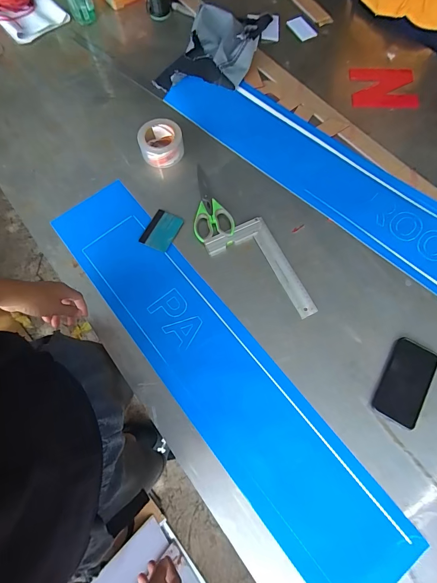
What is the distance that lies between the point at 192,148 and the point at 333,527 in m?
0.86

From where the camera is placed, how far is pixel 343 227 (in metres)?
0.77

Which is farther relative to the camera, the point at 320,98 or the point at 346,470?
the point at 320,98

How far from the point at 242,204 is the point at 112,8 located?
0.86m

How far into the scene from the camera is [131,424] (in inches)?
51.12

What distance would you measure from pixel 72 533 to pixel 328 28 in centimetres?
139.6

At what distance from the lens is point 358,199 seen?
80.1 centimetres

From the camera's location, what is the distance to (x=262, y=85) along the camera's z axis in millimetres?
911

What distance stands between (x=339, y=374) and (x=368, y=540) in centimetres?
27.3

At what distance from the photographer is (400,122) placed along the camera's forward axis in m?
0.89

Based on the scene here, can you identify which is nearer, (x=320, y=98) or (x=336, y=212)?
(x=336, y=212)

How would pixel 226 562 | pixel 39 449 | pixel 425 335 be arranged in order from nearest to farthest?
pixel 39 449 → pixel 425 335 → pixel 226 562

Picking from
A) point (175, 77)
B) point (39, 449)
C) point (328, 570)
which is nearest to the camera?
point (39, 449)

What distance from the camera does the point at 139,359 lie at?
2.194ft

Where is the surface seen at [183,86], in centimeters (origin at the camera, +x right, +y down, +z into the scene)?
(-9.7, -57.4, 90.7)

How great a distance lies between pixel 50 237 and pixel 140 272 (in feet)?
0.79

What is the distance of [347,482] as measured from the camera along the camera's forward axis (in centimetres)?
57.3

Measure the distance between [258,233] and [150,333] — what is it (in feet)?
1.09

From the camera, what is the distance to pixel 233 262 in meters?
0.73

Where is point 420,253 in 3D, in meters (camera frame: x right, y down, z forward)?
(0.464, -0.088, 0.745)

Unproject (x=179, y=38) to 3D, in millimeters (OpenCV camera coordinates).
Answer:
(-125, -816, 1044)

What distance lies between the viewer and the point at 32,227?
0.78 meters

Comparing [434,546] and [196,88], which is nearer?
[434,546]
